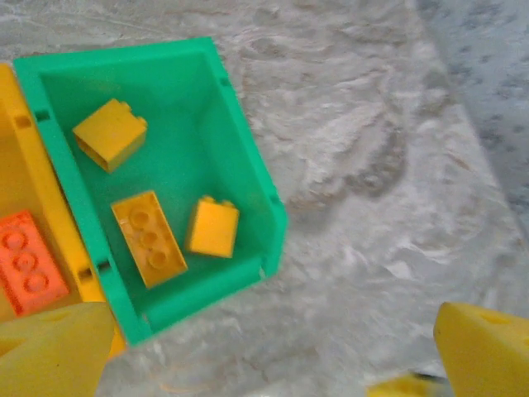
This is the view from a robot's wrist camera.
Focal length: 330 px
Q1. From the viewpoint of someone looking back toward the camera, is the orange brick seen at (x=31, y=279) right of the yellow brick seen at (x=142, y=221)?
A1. Yes.

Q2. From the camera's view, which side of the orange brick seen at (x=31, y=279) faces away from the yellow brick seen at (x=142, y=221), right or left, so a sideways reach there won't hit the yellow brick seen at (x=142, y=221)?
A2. Left.

